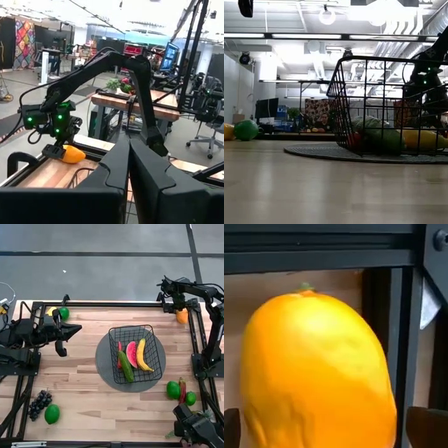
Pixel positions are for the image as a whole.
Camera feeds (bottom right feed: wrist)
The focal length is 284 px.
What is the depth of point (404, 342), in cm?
13.9
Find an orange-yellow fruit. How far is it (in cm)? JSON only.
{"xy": [315, 405], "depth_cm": 9.4}
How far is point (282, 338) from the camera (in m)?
0.094
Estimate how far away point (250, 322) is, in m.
0.103
